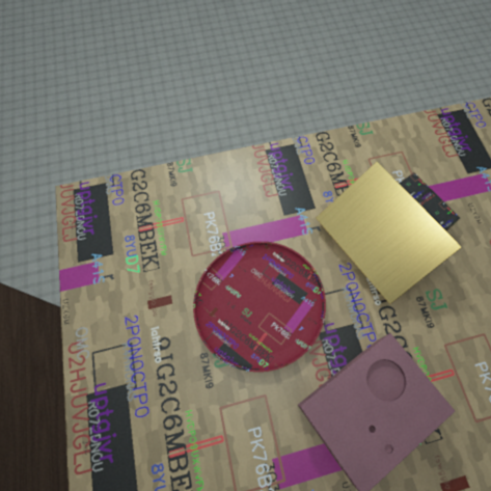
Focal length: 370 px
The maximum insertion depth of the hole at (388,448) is 0.4 centimeters.
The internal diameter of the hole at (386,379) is 4.1 centimeters.
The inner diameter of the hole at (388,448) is 0.8 centimeters.
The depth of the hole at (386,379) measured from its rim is 0.7 centimeters.
